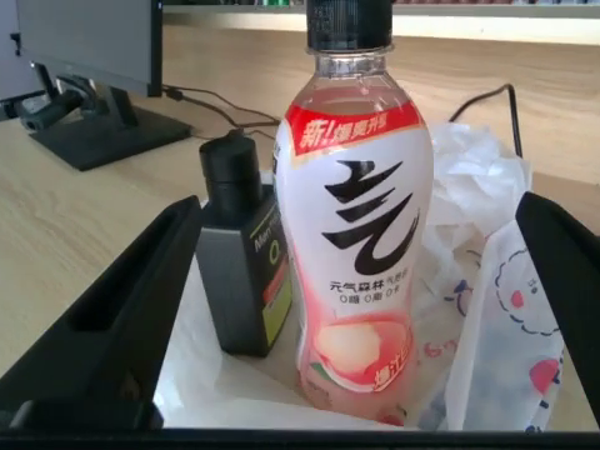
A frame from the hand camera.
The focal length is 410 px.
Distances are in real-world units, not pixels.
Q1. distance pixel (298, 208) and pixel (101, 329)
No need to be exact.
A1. 8 cm

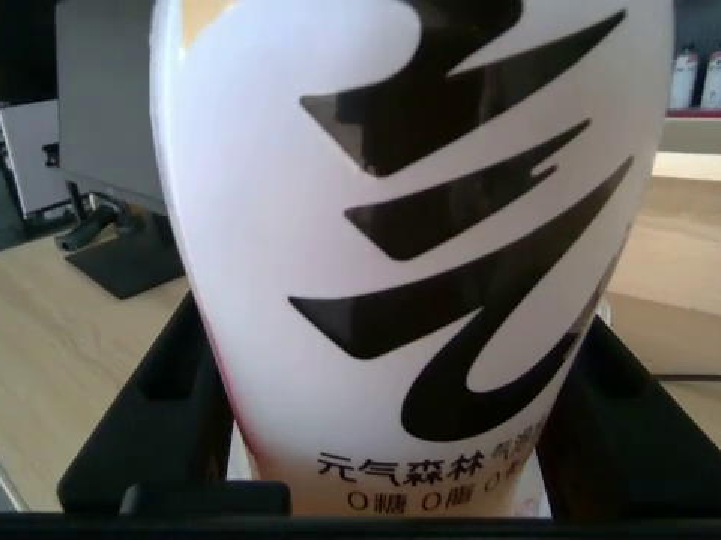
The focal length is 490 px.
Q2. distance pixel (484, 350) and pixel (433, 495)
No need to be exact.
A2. 3 cm

